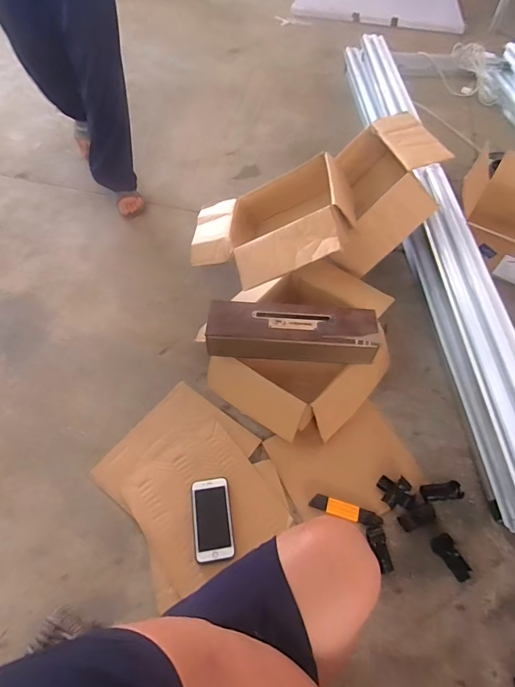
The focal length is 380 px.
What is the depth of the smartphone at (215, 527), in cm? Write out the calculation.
Opposite edges: (207, 479), (216, 562)
Actual span across the line of sight ≈ 17.2 cm
Span in pixels = √((216 − 207)² + (562 − 479)²) = 83 px
Depth = focal length × actual span / span in pixels = 380 × 17.2 / 83 = 78.7 cm
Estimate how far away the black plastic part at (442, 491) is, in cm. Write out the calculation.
Opposite edges: (420, 494), (461, 489)
Actual span across the line of sight ≈ 8.9 cm
Span in pixels = √((461 − 420)² + (494 − 489)²) = 41 px
Depth = focal length × actual span / span in pixels = 380 × 8.9 / 41 = 82.5 cm
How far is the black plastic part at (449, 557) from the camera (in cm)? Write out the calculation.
Opposite edges: (436, 535), (465, 582)
Actual span across the line of sight ≈ 10.8 cm
Span in pixels = √((465 − 436)² + (582 − 535)²) = 55 px
Depth = focal length × actual span / span in pixels = 380 × 10.8 / 55 = 74.6 cm
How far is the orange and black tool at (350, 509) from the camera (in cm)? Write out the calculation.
Opposite edges: (310, 500), (382, 522)
Actual span across the line of sight ≈ 15.8 cm
Span in pixels = √((382 − 310)² + (522 − 500)²) = 75 px
Depth = focal length × actual span / span in pixels = 380 × 15.8 / 75 = 80.1 cm
